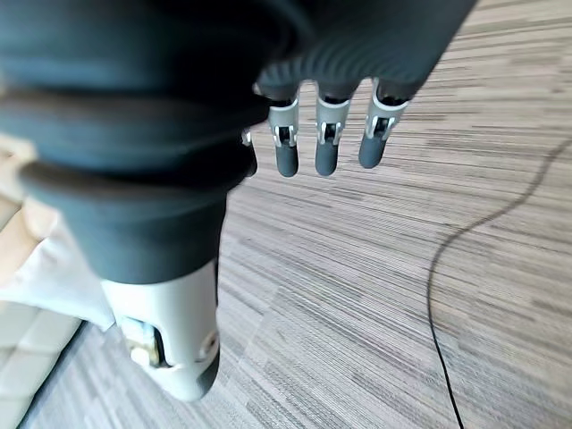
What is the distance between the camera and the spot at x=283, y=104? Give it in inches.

Approx. 4.9 in.

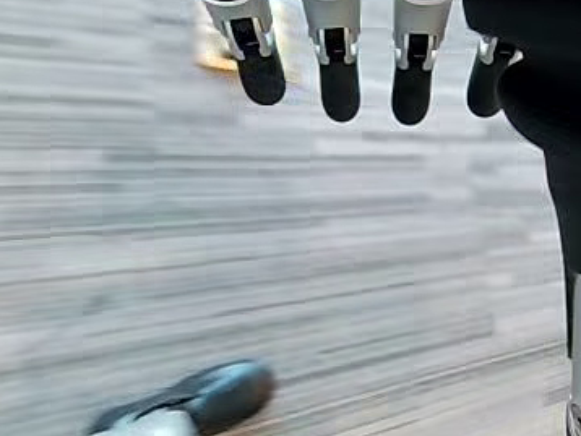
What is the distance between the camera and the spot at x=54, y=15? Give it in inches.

Approx. 23.3 in.

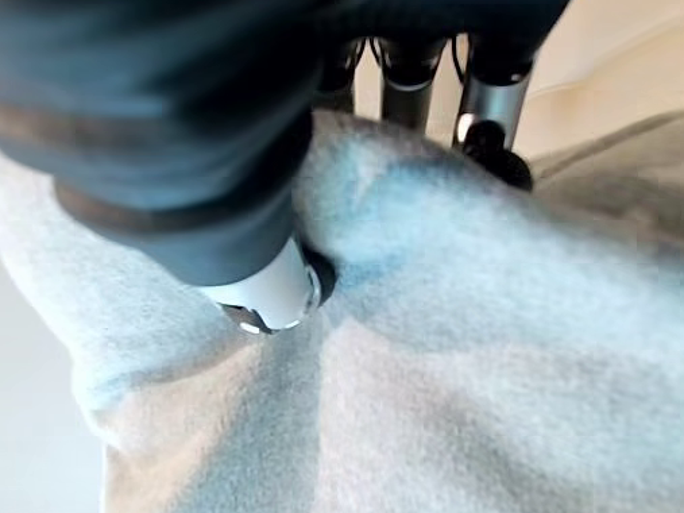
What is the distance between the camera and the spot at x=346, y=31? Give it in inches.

Approx. 3.2 in.

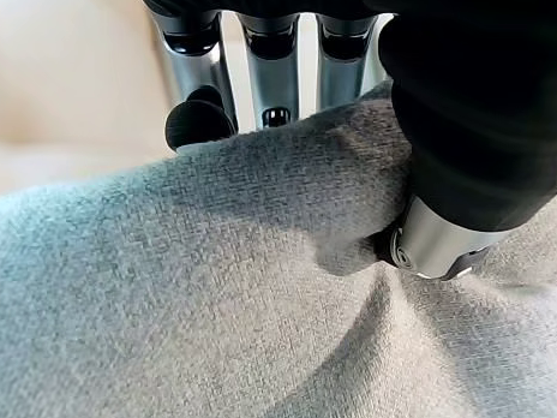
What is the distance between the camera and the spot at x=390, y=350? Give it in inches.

Approx. 3.8 in.

